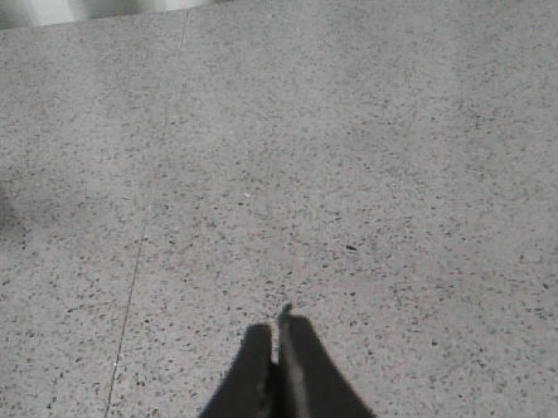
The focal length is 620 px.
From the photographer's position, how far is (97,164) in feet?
1.428

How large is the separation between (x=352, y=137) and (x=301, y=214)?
0.084 m

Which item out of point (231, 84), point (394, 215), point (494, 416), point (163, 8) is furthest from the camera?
point (163, 8)

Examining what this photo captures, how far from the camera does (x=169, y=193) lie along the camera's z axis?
1.320 ft

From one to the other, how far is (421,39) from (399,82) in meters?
0.069

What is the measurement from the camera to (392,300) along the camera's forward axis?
0.319 metres

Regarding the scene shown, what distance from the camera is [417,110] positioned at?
0.444 m

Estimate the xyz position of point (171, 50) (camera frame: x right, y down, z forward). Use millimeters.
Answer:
(-96, -142, 555)

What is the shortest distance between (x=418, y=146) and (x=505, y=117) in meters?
0.066

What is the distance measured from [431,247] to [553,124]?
0.472ft

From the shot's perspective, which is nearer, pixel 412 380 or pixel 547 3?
pixel 412 380

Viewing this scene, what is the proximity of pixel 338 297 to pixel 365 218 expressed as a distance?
0.062 metres

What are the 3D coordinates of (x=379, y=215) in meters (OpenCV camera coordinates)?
(0.059, 0.004, 0.366)

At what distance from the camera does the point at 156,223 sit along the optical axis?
381 millimetres

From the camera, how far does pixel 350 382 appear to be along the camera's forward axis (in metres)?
0.286

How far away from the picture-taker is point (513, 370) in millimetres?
283

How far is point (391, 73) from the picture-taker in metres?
0.485

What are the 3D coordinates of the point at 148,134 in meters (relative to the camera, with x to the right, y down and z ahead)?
(-0.097, -0.056, 0.457)

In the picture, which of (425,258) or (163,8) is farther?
(163,8)

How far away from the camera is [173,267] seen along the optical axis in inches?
13.83

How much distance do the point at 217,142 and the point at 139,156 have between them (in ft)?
0.184

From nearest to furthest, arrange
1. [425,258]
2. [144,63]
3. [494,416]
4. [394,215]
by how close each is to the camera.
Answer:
[494,416], [425,258], [394,215], [144,63]

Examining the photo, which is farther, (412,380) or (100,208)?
(100,208)
